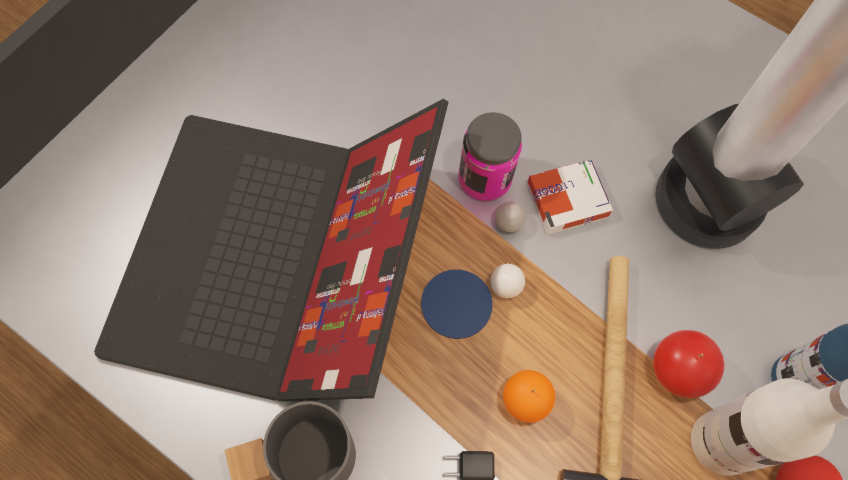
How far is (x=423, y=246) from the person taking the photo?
102.6cm

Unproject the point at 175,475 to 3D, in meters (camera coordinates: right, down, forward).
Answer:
(-0.511, 0.484, 1.638)

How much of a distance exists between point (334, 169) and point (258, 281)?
0.590 feet

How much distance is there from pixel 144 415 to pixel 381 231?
0.360 metres

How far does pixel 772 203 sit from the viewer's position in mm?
959

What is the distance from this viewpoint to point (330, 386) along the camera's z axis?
33.05 inches

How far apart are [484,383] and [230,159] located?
0.441m

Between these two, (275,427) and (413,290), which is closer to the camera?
(275,427)

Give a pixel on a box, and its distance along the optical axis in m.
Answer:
[569,196], 1.033 m

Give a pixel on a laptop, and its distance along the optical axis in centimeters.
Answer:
(274, 259), 100.2 centimeters

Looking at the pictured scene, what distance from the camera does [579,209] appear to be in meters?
1.026

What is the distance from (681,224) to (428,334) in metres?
0.351

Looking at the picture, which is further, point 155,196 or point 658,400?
point 155,196

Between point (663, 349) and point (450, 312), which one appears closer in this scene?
point (663, 349)

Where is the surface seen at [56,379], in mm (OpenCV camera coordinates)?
(-786, 298, 1704)

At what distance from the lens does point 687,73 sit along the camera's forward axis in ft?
3.720

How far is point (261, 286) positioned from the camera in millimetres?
990

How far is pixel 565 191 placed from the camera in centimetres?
103.5

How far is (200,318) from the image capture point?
0.972 meters
